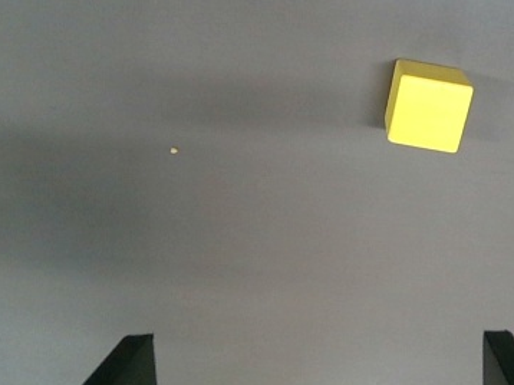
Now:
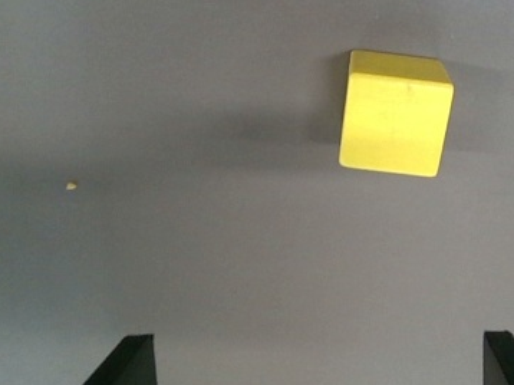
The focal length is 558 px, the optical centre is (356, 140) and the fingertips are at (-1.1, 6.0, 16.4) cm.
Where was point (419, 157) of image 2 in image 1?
[445, 138]
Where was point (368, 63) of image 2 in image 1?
[411, 69]
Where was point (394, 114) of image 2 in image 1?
[430, 105]
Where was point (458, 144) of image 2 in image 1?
[471, 132]
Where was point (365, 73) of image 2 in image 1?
[411, 76]
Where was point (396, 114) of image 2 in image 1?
[432, 105]
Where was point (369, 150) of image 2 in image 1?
[409, 130]
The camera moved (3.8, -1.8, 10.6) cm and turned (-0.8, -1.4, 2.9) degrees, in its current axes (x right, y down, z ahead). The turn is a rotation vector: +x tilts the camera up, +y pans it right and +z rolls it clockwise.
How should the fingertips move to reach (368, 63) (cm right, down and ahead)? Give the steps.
In image 1: (411, 69)
Lens distortion: small
With the camera's turn undone = (411, 69) rotated by (0.8, 1.4, -2.9) degrees = (421, 58)
Parallax in x = 421 - 368 = 53 px
Pixels from centre = 421 - 356 = 65 px
Depth = (focal length * move right - pixels from centre * move ahead) / parallax = (558 * 3.8 - 65 * 10.6) / 53 = (2120.4 - 689) / 53 = 1431.4 / 53 = 27.0 cm
Right of the camera = (x - centre x) * depth / focal length = (368 - 356) * 27.0 / 558 = 0.6 cm
Down from the camera = (y - centre y) * depth / focal length = (63 - 140) * 27.0 / 558 = -3.7 cm
Offset = (right, down, depth) - fingertips = (0.6, -3.7, 27.0) - (-1.1, 6.0, 16.4) = (1.7, -9.7, 10.6) cm
Would the fingertips close on that exact spot? no
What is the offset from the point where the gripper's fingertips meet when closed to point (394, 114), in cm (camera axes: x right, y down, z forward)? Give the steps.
In image 1: (430, 105)
Lens distortion: small
With the camera's turn undone = (430, 105) rotated by (0.8, 1.4, -2.9) degrees = (442, 93)
Parallax in x = 442 - 394 = 48 px
Pixels from centre = 442 - 356 = 86 px
Depth = (focal length * move right - pixels from centre * move ahead) / parallax = (558 * 3.8 - 86 * 10.6) / 48 = (2120.4 - 911.6) / 48 = 1208.8 / 48 = 25.2 cm
Right of the camera = (x - centre x) * depth / focal length = (394 - 356) * 25.2 / 558 = 1.7 cm
Down from the camera = (y - centre y) * depth / focal length = (114 - 140) * 25.2 / 558 = -1.2 cm
Offset = (right, down, depth) - fingertips = (1.7, -1.2, 25.2) - (-1.1, 6.0, 16.4) = (2.8, -7.2, 8.8) cm
Would the fingertips close on that exact spot? no
